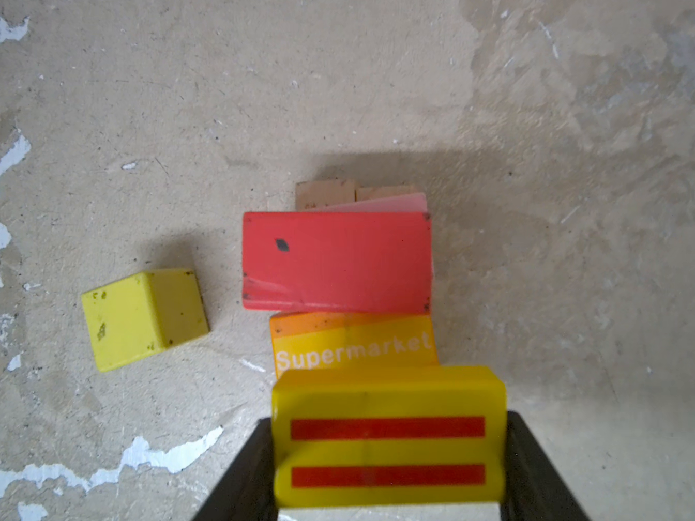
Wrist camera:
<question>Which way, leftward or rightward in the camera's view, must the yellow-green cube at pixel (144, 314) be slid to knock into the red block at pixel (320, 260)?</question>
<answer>rightward</answer>
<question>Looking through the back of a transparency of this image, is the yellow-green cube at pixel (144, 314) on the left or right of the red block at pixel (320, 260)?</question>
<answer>right</answer>
